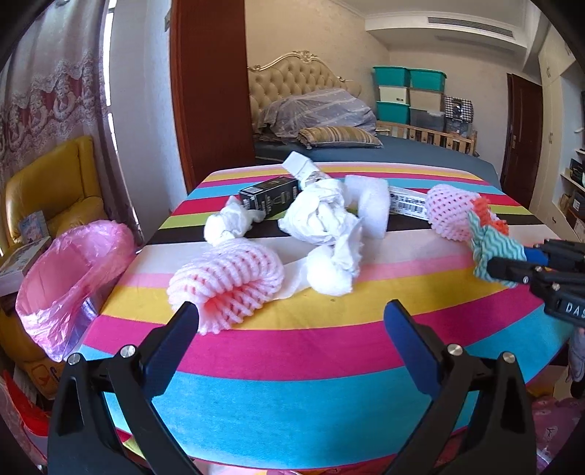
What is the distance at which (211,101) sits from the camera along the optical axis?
0.601m

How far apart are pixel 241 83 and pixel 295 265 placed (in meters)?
0.742

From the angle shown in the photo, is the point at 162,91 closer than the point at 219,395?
No

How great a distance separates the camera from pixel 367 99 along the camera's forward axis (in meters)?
2.946

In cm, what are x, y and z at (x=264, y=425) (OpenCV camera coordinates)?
(-1.7, 11.1, 10.1)

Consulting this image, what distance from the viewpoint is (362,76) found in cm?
270.1

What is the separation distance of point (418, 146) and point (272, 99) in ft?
4.679

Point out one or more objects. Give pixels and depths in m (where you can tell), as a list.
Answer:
- striped table (293, 351): 0.147 m
- white foam block (369, 205): 0.236 m
- black box (271, 196): 0.304 m
- pink bag (70, 270)
- pink foam fruit net (227, 285)
- bed (366, 146): 1.439 m

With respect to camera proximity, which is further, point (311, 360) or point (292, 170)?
point (292, 170)

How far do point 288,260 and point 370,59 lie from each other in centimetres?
413.2

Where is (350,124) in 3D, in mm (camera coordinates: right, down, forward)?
(548, -1090, 1870)

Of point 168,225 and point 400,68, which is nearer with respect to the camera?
point 168,225

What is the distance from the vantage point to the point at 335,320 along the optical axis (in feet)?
0.550

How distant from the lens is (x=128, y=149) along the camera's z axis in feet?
3.535

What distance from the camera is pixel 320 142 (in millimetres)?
1386

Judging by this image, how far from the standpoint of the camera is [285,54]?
70.13 inches

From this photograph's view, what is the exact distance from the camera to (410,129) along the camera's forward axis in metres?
2.828

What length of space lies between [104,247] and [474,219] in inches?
20.56
